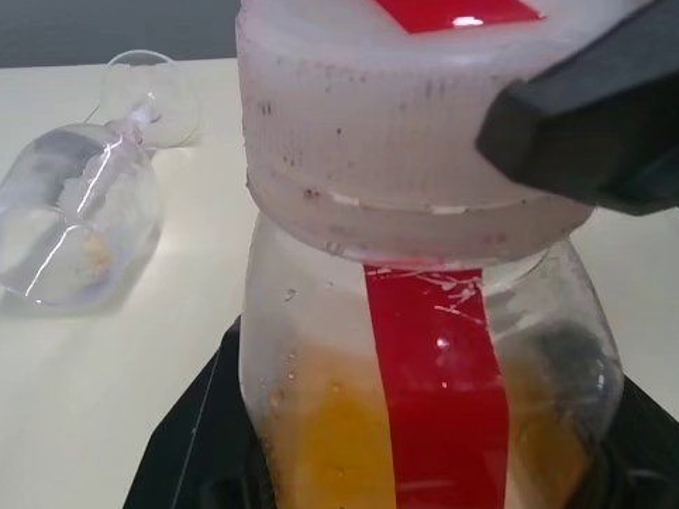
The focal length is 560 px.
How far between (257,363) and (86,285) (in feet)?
0.796

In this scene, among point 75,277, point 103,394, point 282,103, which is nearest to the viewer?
point 282,103

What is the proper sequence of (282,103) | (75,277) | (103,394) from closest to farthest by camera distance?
(282,103) < (103,394) < (75,277)

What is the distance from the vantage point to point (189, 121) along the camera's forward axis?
0.416 m

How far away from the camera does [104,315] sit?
0.267 meters

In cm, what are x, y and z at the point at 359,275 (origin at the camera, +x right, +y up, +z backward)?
(0.2, -0.2, -5.7)

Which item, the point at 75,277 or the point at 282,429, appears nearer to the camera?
the point at 282,429

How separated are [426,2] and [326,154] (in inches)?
0.80

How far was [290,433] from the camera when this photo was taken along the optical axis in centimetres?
6.1

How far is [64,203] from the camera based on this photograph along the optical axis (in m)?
0.271

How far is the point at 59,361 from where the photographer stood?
0.246 m

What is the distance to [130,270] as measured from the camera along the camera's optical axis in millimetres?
293

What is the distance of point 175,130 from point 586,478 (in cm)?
39.4

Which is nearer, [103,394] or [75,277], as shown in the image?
[103,394]

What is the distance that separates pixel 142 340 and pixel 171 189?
0.129 meters

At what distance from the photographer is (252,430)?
0.063 meters

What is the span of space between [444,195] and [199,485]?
38mm

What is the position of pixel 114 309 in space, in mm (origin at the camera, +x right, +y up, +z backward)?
(-108, -26, -270)

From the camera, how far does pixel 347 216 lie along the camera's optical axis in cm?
5.4

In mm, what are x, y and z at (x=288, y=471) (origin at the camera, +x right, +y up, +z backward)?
(-6, -24, -62)

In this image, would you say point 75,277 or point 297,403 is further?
point 75,277

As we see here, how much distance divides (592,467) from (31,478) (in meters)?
0.206

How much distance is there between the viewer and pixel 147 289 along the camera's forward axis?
0.920 feet
